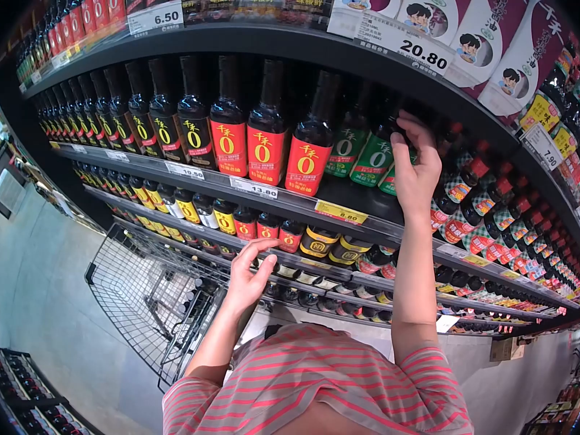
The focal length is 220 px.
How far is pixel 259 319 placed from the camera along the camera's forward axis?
1262 millimetres

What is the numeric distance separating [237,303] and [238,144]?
26.4cm

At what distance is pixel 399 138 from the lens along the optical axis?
0.262 metres

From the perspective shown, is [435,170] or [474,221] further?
[474,221]

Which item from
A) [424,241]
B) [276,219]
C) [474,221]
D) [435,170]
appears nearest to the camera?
[435,170]

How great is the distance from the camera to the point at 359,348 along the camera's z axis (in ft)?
0.936

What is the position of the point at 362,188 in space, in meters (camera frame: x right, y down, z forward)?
(0.152, -0.061, 0.448)

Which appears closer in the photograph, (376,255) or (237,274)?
(237,274)

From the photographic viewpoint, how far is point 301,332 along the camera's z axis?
404 mm

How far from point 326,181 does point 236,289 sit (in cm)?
26.8

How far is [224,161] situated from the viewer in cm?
36.8

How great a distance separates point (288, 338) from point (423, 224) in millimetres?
310

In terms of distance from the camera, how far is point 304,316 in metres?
1.317

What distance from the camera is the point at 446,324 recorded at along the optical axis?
92.4cm

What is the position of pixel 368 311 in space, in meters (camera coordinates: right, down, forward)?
(0.423, 0.501, 1.064)

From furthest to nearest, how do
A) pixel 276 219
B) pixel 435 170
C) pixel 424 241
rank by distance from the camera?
pixel 276 219 → pixel 424 241 → pixel 435 170

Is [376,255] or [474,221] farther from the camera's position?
[376,255]

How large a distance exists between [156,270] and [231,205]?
73.9 cm

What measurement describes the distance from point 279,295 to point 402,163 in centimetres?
105.1

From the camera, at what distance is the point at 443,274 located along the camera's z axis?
52.8cm

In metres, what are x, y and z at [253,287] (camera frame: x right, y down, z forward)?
(-0.061, 0.116, 0.355)

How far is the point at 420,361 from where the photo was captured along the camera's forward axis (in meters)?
0.221

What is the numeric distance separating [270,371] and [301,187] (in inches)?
11.48
